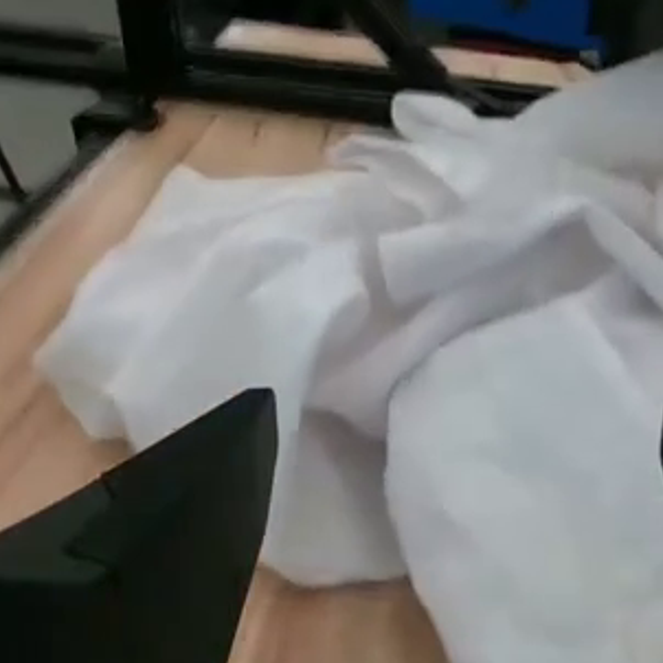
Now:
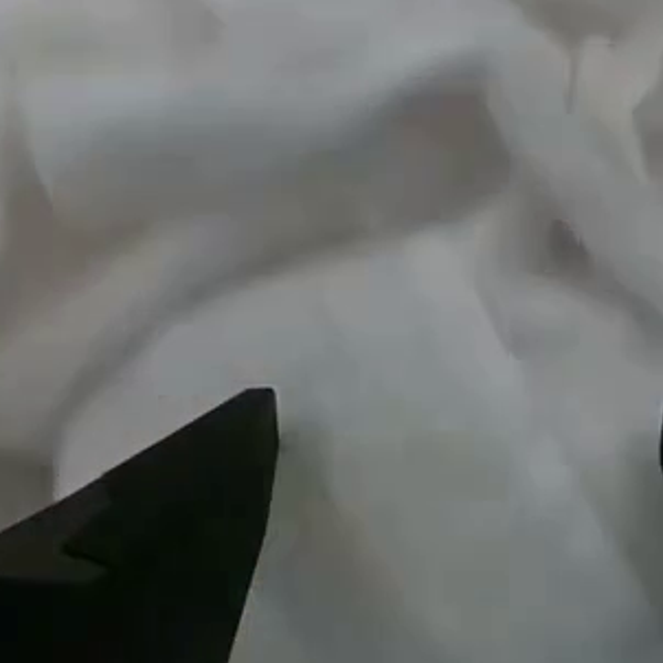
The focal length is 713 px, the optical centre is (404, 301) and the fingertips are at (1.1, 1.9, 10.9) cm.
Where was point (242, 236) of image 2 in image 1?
[474, 303]
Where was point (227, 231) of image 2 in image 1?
[466, 302]
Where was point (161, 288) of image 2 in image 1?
[436, 331]
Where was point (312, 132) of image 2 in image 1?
[504, 252]
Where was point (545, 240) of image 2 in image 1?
[634, 296]
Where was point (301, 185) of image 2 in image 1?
[498, 276]
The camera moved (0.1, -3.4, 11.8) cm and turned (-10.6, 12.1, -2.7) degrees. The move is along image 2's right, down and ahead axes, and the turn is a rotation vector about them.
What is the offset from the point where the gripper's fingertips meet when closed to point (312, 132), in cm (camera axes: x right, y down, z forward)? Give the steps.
Match in image 1: (504, 252)
Lens distortion: small
Corrected for the turn = (504, 252) rotated by (10.6, -12.1, 2.7) degrees = (358, 118)
Shift in x = 358 − 312 = 46 px
Pixels from centre = 358 − 404 = -46 px
Depth = (focal length × move right − pixels from centre × move ahead) ÷ shift = (713 × 0.1 − (-46) × 11.8) ÷ 46 = (71.3 − (-542.8)) ÷ 46 = 614.1 ÷ 46 = 13.3 cm
Right of the camera = (x − centre x) × depth ÷ focal length = (312 − 404) × 13.3 ÷ 713 = -1.7 cm
Down from the camera = (y − centre y) × depth ÷ focal length = (132 − 301) × 13.3 ÷ 713 = -3.2 cm
Offset = (right, down, depth) − fingertips = (-1.7, -3.2, 13.3) − (1.1, 1.9, 10.9) = (-2.8, -5.1, 2.4) cm
Between the fingers? no
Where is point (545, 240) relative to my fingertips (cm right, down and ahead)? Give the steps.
Match in image 1: (634, 296)
Lens distortion: small
Corrected for the turn = (634, 296) rotated by (10.6, -12.1, 2.7) degrees = (481, 172)
Shift in y = 172 − 240 = -68 px
Pixels from centre = 172 − 301 = -129 px
Depth = (focal length × move down − pixels from centre × move ahead) ÷ shift = (713 × (-3.4) − (-129) × 11.8) ÷ (-68) = (-2424.2 − (-1522.2)) ÷ (-68) = -902 ÷ (-68) = 13.3 cm
Right of the camera = (x − centre x) × depth ÷ focal length = (545 − 404) × 13.3 ÷ 713 = 2.6 cm
Down from the camera = (y − centre y) × depth ÷ focal length = (240 − 301) × 13.3 ÷ 713 = -1.1 cm
Offset = (right, down, depth) − fingertips = (2.6, -1.1, 13.3) − (1.1, 1.9, 10.9) = (1.5, -3.0, 2.4) cm
Between the fingers? no
